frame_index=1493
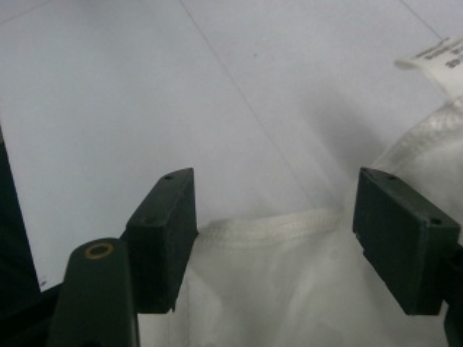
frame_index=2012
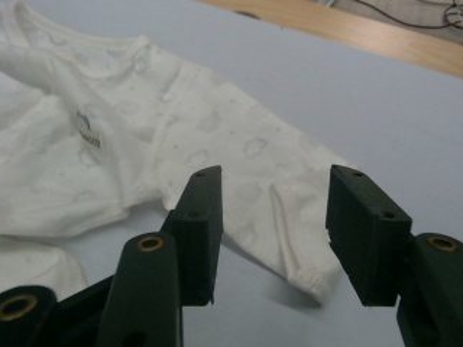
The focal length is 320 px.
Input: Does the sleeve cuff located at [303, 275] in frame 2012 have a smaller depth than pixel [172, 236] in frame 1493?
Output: no
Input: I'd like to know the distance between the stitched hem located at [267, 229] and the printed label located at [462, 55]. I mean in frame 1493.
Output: 113 millimetres
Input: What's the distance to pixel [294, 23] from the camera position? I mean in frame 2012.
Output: 348 millimetres
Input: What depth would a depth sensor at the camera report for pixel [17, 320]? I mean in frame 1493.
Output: 63 millimetres
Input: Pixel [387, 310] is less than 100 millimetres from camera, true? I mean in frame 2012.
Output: no
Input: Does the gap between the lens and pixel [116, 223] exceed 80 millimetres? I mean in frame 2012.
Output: yes
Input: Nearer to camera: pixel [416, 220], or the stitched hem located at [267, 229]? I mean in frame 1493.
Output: pixel [416, 220]
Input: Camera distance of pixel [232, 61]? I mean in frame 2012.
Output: 277 millimetres
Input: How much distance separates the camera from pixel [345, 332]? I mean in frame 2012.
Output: 158 millimetres
